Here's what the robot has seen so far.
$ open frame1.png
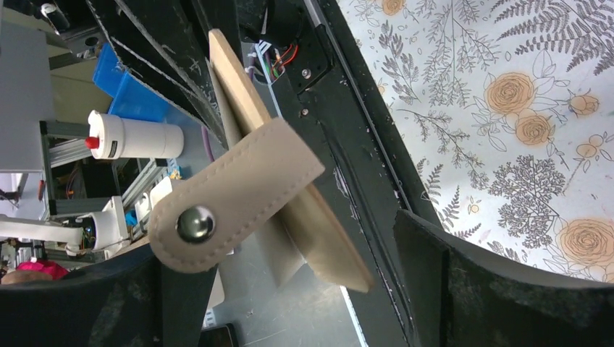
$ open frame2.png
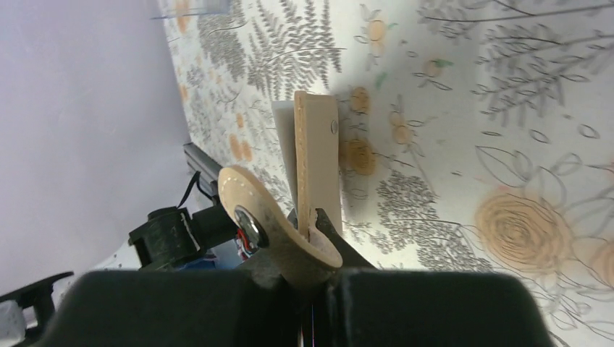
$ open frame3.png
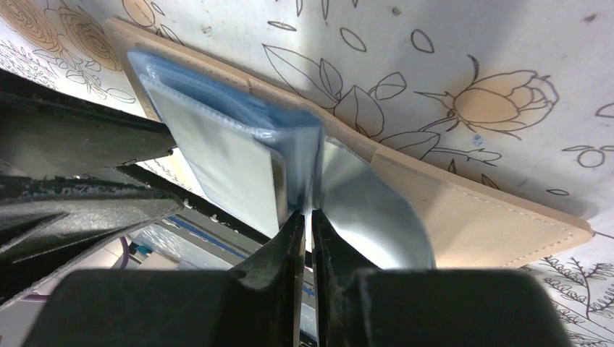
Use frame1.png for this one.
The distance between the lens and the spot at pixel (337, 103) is 42.6 centimetres.
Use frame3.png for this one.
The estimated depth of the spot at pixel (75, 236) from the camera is 11.1 centimetres.
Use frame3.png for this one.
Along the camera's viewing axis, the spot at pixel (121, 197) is 10.4 centimetres out.
